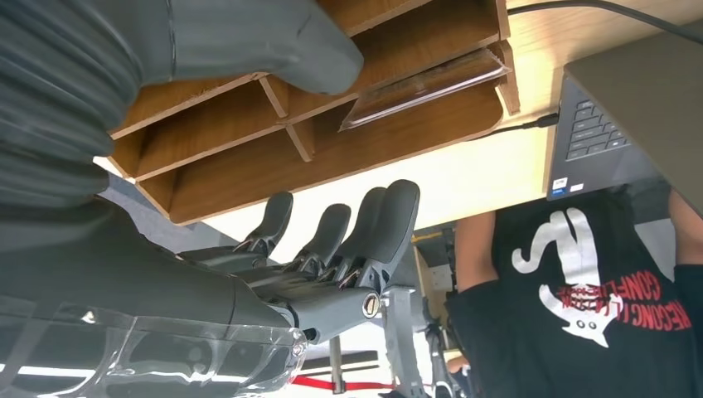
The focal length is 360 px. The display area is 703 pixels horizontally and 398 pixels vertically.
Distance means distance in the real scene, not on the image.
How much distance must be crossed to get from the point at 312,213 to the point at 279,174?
1.098 feet

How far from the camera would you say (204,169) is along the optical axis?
0.232 m

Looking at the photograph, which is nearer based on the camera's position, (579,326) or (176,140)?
(176,140)

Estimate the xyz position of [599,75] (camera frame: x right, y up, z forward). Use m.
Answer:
(0.226, 0.117, 0.320)

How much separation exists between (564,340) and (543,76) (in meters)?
0.608

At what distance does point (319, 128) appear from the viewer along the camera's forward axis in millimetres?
208

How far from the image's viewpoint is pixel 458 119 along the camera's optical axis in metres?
0.180

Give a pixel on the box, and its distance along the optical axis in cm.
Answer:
[249, 175], 21.5 cm

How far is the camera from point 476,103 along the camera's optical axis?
0.593 ft

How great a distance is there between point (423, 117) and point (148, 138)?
16.5cm

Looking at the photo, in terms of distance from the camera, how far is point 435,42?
0.539ft

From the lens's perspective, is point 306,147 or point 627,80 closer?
point 306,147

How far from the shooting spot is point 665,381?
2.162 feet

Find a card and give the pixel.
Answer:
(423, 88)

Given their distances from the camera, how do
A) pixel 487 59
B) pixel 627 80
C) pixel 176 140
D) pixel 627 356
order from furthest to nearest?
pixel 627 356
pixel 627 80
pixel 176 140
pixel 487 59

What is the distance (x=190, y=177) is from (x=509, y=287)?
76.4 centimetres

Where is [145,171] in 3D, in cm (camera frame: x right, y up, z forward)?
(-11.9, 1.9, 20.7)

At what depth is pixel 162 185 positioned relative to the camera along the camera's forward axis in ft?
0.739

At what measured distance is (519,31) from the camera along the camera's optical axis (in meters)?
0.312
